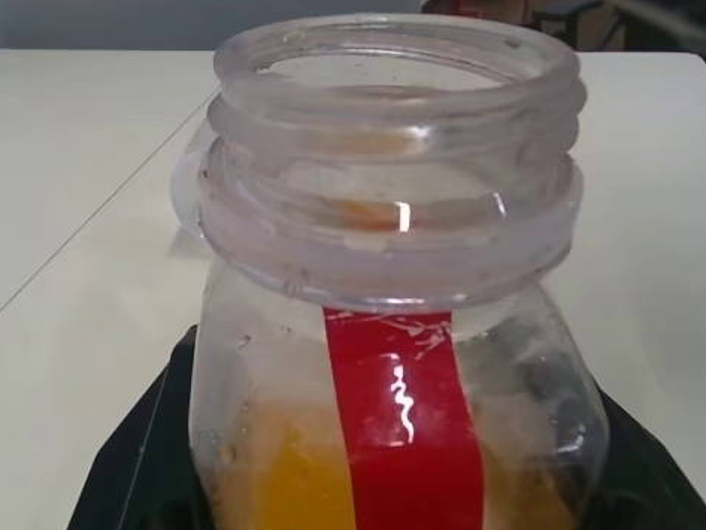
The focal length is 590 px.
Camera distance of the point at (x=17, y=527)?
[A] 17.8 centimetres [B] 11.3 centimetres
A
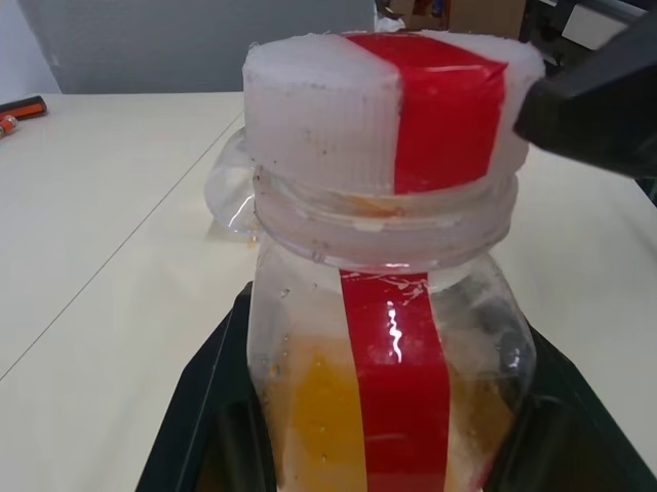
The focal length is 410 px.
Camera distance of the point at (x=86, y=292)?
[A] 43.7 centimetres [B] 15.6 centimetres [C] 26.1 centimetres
C
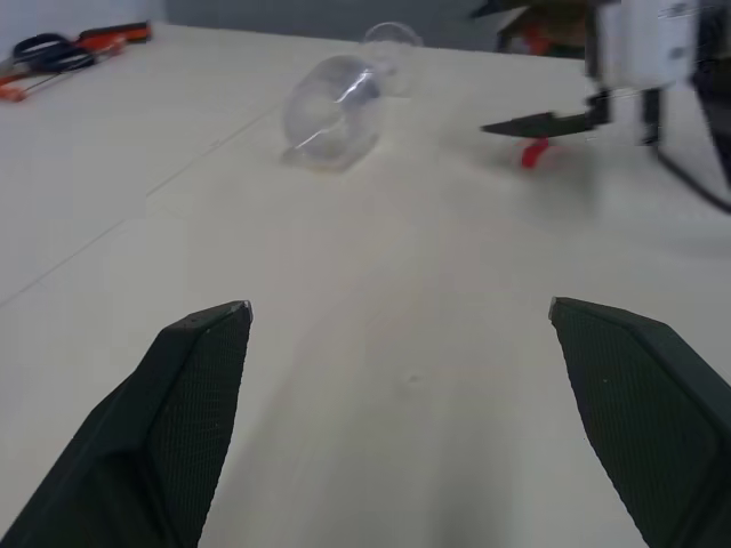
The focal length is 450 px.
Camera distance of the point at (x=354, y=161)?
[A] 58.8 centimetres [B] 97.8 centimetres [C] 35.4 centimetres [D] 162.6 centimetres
C
